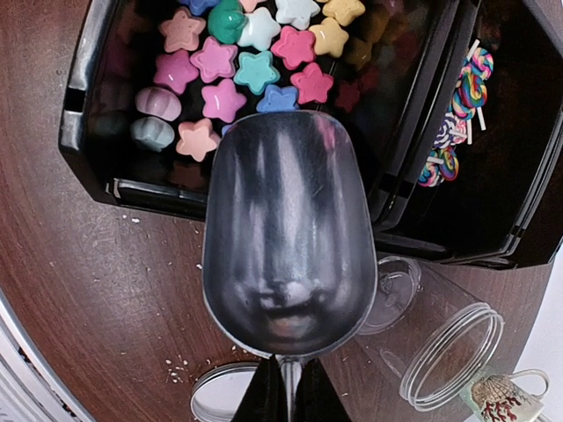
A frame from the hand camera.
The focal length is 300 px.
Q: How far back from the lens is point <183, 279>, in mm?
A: 182 mm
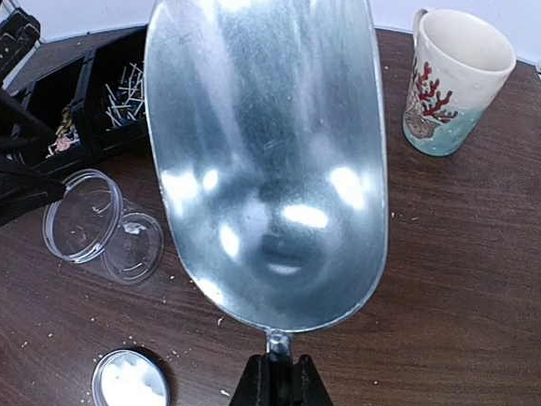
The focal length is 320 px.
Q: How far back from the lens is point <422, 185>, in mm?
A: 308 mm
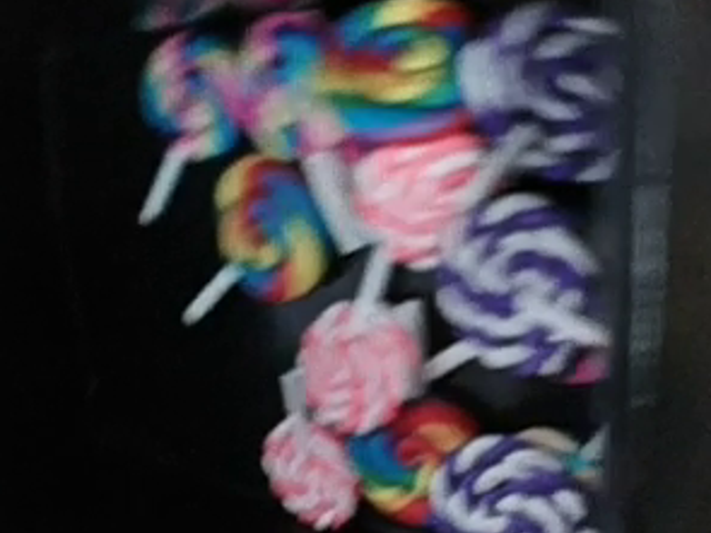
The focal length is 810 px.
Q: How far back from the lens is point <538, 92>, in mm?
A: 115 mm
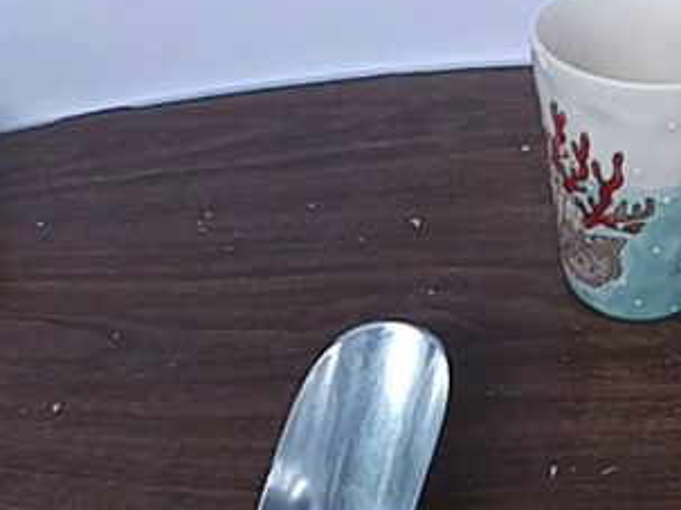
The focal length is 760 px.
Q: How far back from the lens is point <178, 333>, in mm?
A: 412 mm
